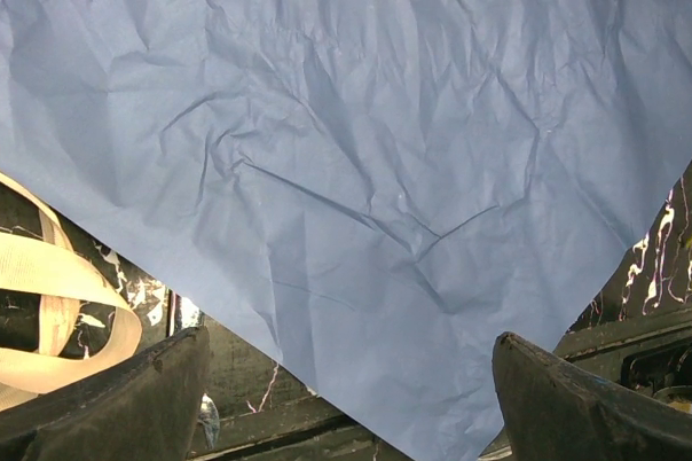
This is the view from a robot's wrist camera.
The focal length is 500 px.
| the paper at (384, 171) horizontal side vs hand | Right |
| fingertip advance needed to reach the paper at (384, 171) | 18.5 cm |
